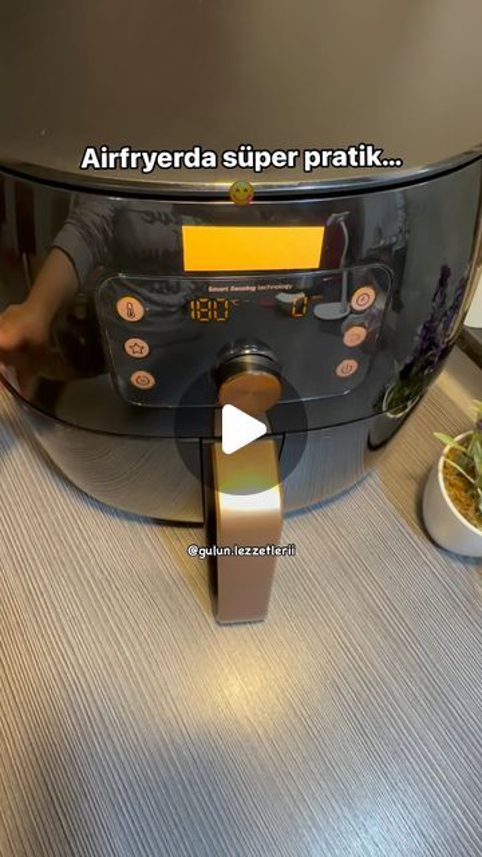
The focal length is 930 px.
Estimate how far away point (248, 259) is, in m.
0.515
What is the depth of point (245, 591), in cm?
71.1
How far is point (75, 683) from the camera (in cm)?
73.9
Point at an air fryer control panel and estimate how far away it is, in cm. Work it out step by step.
Location: (243, 314)
Opposite edges: (106, 338), (382, 319)
Size in the image = sqrt((382 - 106)**2 + (338 - 319)**2) = 277 px
Actual size ~ 16.5 cm
Depth = focal length * actual size / size in the image = 930 * 16.5 / 277 = 55.4 cm
